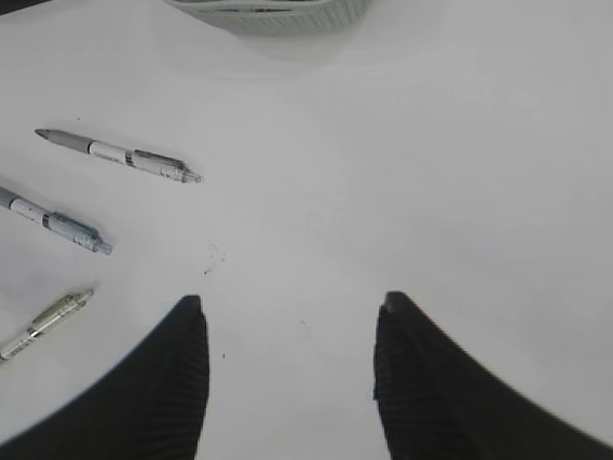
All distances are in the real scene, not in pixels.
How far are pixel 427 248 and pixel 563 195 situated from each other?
0.10 metres

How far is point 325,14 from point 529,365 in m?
0.27

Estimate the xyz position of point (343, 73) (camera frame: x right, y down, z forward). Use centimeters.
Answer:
(2.8, -11.6, 38.8)

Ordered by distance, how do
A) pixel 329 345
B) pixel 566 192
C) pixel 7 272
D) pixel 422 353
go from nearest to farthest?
1. pixel 422 353
2. pixel 566 192
3. pixel 329 345
4. pixel 7 272

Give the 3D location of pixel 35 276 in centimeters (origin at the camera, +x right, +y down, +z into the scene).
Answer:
(-22.9, 3.9, 44.9)

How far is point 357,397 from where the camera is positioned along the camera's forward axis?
394 millimetres

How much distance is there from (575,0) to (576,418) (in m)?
0.28

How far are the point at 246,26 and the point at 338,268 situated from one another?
0.18m

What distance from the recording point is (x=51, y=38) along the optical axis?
0.44 m

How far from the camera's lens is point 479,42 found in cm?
36.7

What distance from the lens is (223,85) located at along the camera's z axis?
40.8 cm

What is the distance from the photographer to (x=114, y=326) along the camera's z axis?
0.43 metres

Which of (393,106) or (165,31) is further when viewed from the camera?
(165,31)

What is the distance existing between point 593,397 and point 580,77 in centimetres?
21.1

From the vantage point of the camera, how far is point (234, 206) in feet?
1.34

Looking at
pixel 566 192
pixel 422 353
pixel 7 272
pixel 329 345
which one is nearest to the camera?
pixel 422 353

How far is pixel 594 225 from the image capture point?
35.6cm

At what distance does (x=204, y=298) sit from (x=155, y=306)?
42mm

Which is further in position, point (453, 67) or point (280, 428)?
point (280, 428)

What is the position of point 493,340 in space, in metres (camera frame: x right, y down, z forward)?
(0.127, 0.075, 0.372)

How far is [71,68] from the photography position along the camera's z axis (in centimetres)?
43.6

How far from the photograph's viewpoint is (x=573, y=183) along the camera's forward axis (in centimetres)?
35.8

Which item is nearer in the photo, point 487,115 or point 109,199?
point 487,115
